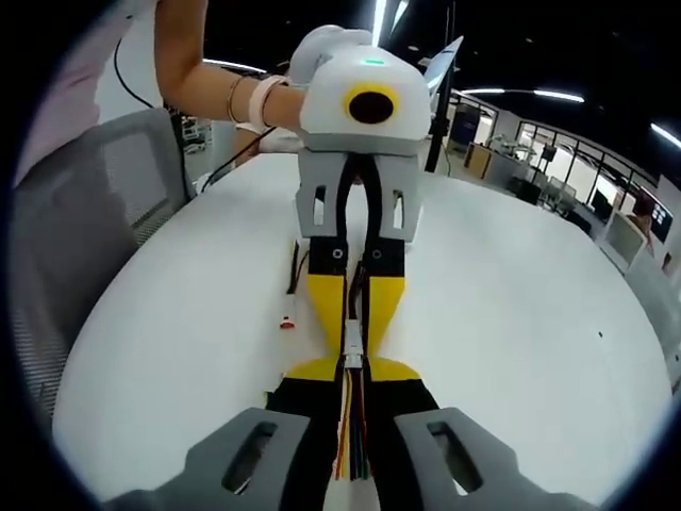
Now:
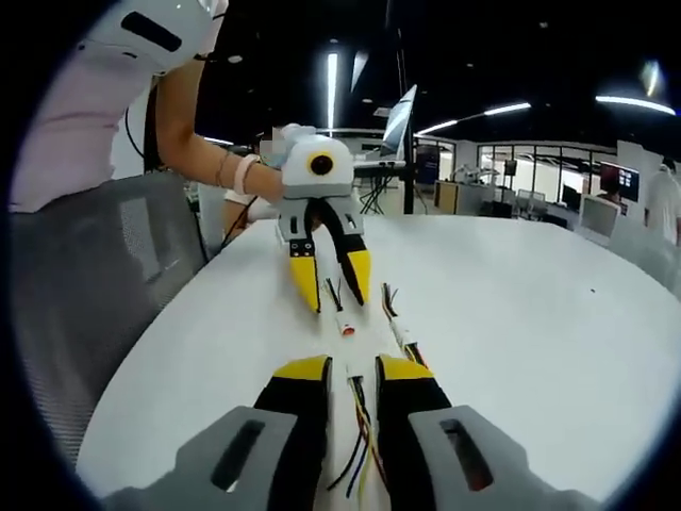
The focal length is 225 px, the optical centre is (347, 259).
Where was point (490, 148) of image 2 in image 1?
[532, 127]
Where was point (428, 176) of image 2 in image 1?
[463, 136]
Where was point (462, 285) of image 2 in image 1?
[461, 284]
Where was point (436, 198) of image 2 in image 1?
[467, 159]
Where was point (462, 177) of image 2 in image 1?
[498, 146]
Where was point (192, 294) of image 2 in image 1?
[162, 242]
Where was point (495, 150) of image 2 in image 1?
[537, 131]
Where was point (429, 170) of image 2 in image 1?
[465, 131]
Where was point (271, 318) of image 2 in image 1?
[224, 286]
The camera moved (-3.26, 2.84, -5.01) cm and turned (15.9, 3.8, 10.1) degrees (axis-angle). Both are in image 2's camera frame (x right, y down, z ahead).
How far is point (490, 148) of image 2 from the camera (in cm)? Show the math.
In image 1: (532, 127)
Lens distortion: too large to triangulate
Depth by eye ≈ 489.1 cm
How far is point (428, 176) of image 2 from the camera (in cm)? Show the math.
In image 1: (463, 136)
Lens distortion: too large to triangulate
Depth by eye ≈ 546.6 cm
